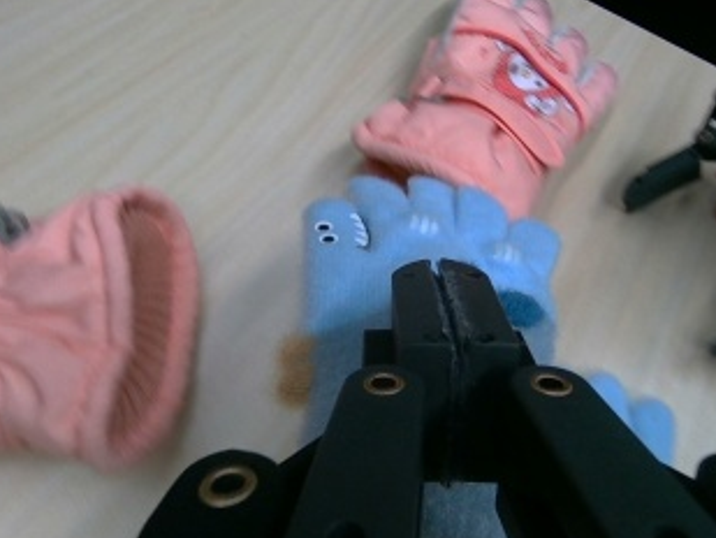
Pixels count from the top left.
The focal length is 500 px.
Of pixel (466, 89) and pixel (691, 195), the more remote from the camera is pixel (691, 195).
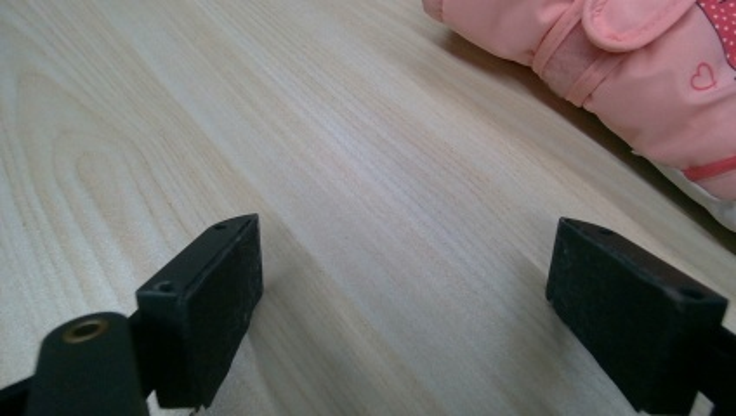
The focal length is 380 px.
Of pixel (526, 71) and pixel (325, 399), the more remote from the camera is pixel (526, 71).
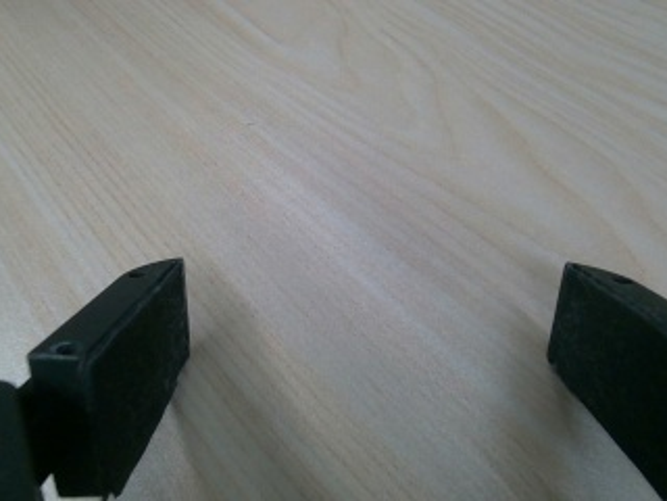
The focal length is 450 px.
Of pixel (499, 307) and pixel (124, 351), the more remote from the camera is pixel (499, 307).
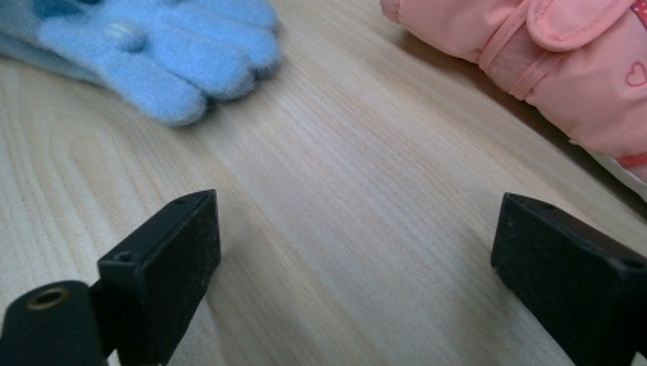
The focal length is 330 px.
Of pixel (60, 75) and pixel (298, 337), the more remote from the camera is pixel (60, 75).
